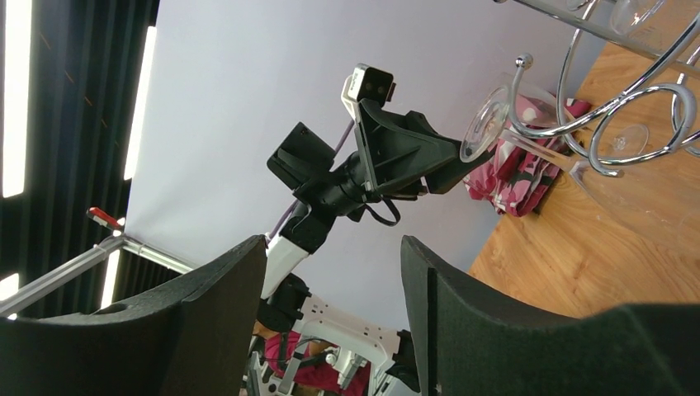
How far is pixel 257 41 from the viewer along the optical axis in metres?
0.825

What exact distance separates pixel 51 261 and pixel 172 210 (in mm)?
2115

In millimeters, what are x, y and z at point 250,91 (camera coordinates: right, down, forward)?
(-236, -255, 867)

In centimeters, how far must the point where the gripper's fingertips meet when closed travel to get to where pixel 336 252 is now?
84.3

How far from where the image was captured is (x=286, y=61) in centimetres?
83.1

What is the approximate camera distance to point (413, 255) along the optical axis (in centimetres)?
11.9

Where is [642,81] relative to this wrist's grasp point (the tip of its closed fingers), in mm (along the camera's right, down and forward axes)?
(141, -72, 12)

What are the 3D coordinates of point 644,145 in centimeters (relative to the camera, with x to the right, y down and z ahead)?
(40.4, -6.8, 47.7)

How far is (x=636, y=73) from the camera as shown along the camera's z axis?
558mm

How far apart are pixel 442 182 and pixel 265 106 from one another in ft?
2.080

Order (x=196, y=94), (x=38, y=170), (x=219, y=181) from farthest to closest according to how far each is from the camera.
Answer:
(x=38, y=170), (x=219, y=181), (x=196, y=94)

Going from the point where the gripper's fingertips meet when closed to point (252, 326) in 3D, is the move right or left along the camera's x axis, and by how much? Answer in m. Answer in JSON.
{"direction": "left", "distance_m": 0.028}

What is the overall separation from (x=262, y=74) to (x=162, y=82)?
0.872 feet

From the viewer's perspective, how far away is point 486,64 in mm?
774

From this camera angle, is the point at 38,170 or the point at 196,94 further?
the point at 38,170

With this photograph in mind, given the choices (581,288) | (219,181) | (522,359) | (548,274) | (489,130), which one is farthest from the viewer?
(219,181)

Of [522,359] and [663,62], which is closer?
[522,359]

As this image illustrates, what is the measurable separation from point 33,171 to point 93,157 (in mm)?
410

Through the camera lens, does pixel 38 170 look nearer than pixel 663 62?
No

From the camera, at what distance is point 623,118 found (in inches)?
21.27

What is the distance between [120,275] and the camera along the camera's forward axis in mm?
3393

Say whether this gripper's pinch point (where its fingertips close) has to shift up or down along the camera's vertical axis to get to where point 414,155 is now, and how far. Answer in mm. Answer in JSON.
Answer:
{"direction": "up", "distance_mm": 56}

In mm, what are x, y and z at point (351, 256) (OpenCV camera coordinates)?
(12, 168, 978)

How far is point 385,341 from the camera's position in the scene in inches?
26.19

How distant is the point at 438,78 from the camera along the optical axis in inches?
31.38

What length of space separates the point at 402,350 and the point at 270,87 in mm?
653

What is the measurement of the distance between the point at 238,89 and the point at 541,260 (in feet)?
2.472
